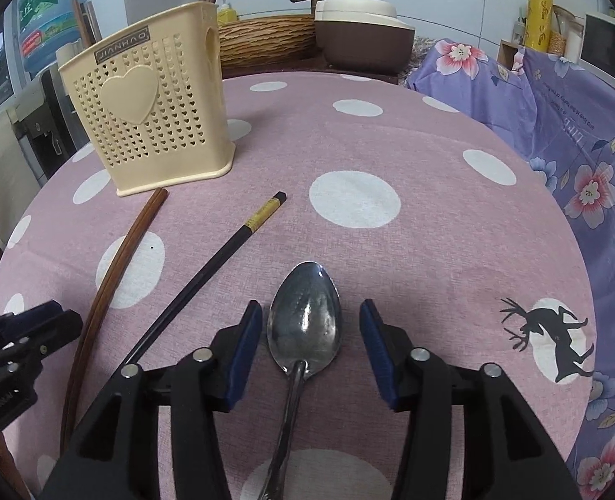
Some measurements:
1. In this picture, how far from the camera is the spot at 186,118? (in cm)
16.9 centimetres.
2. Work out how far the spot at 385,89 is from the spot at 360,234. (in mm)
366 millimetres.
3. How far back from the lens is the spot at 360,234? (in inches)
6.6 inches.
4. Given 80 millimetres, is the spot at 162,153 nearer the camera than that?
Nope.
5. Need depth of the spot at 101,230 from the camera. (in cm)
18.4 centimetres.
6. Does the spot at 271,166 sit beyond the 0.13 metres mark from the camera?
Yep.
